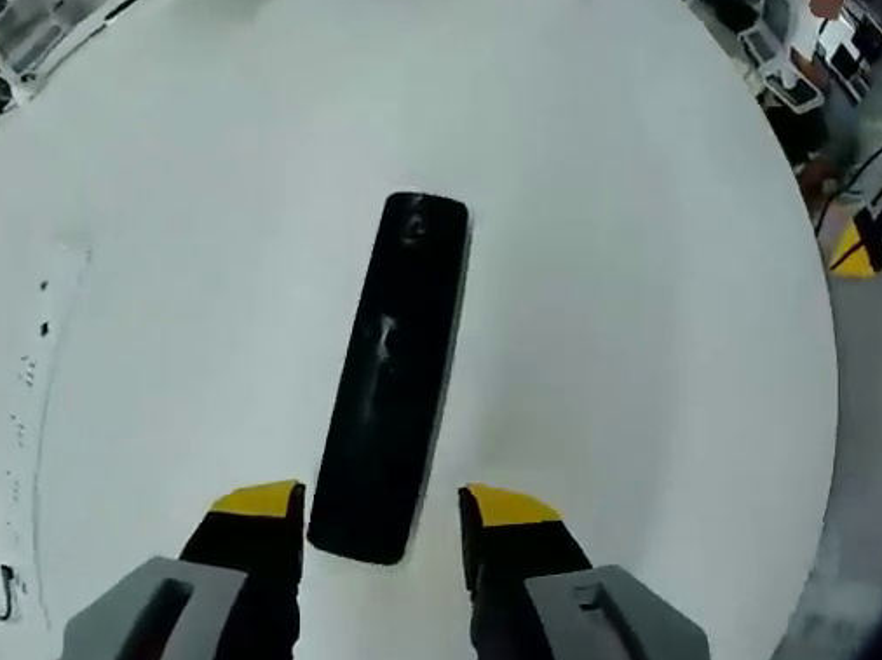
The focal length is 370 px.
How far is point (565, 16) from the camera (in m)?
0.235
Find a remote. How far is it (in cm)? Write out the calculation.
Pixel: (393, 377)
Edges: (343, 366), (447, 389)
Apparent size = sqrt((447 - 343)^2 + (389 - 366)^2) = 107 px
Physical size ≈ 4.1 cm
Distance = focal length * physical size / apparent size = 370 * 4.1 / 107 = 14.2 cm
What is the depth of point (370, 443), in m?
0.130
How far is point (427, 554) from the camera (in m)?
0.123
